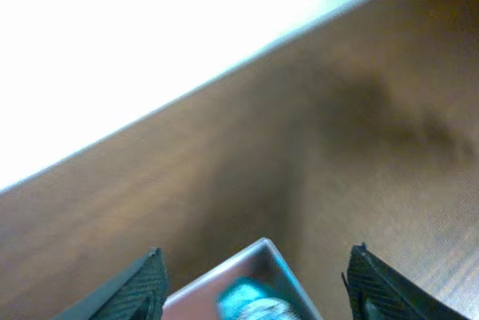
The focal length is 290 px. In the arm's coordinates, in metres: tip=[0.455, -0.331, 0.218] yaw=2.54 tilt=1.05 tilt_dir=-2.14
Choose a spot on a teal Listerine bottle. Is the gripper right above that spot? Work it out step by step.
Teal Listerine bottle: at (249, 301)
Where the gripper would land: (263, 300)
Gap right in the image ≈ -0.007 m
Gap up in the image ≈ 0.000 m
Image right, in the arm's axes = (cos(yaw), sin(yaw)) = (cos(2.54), sin(2.54)) = (-0.824, 0.566)
Image up, in the arm's axes = (-sin(yaw), cos(yaw)) = (-0.566, -0.824)
Move = gap right × image right + gap up × image up = -0.007 × (-0.824, 0.566) + 0.000 × (-0.566, -0.824) = (0.006, -0.004) m
Target = tip + move = (0.455, -0.331) + (0.006, -0.004) = (0.461, -0.335) m
Distance to move = √(0.006² + (-0.004)²) = 0.007 m
Lined up (within 0.02 m)? 0.007 < 0.02, so yes
